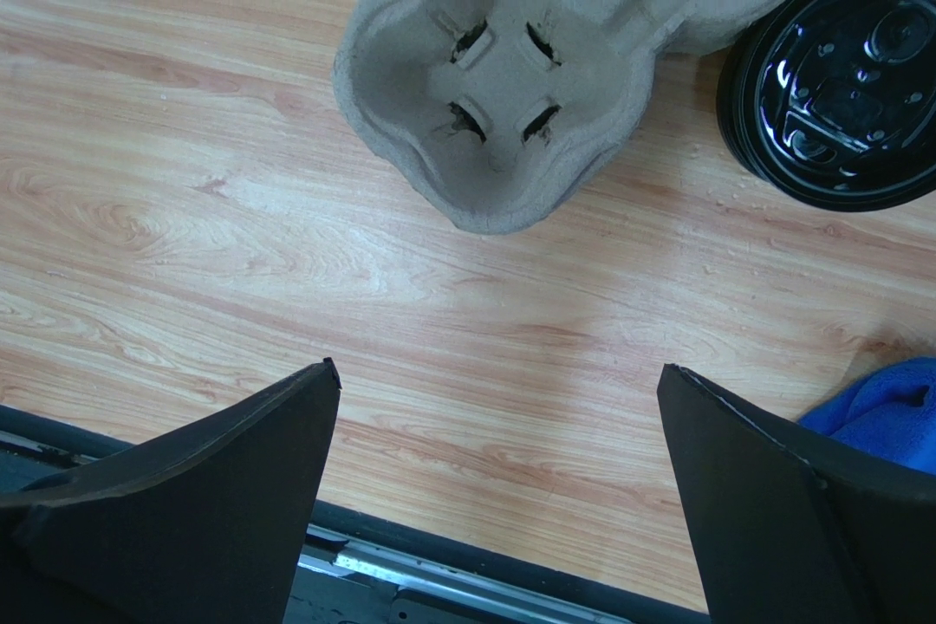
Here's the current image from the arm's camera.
1. Is the round black lid at pixel (870,87) positioned less than 10cm from the arm's fingertips? Reply YES or NO.
NO
2. For the next grasp on the blue cloth at pixel (932,414), shift left or shift right?
right
3. How much reach is still needed along the approach axis to get level with the blue cloth at pixel (932,414) in centimeters? Digits only.
4.6
